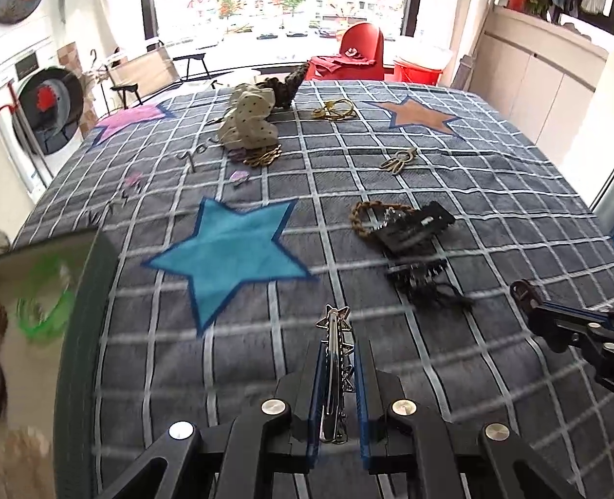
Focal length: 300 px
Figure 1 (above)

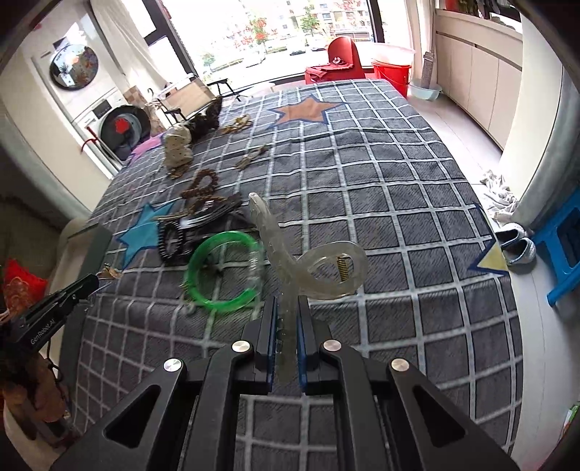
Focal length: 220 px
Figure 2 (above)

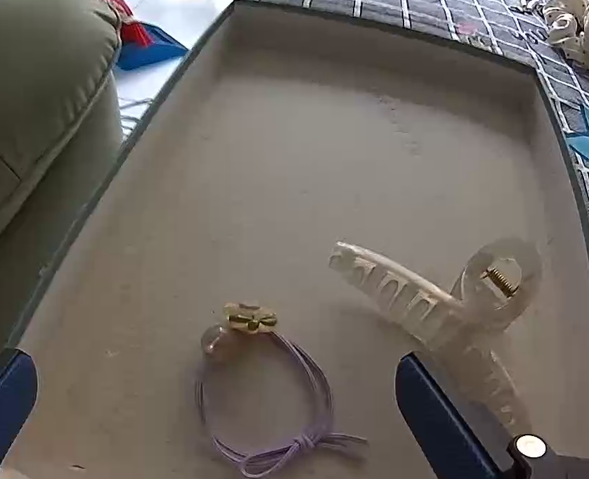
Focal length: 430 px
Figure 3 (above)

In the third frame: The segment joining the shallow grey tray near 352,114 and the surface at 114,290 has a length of 16 cm.
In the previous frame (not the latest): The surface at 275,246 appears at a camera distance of 14 cm.
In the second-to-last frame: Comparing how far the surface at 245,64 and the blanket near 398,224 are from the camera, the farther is the surface at 245,64.
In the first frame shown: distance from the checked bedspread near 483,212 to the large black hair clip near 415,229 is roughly 9 cm
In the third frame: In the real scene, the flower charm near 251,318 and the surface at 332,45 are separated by 19 cm, point to point.
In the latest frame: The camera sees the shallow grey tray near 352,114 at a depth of 24 cm.
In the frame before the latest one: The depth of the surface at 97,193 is 95 cm.
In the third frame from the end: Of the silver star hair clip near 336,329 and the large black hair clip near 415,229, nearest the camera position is the silver star hair clip.
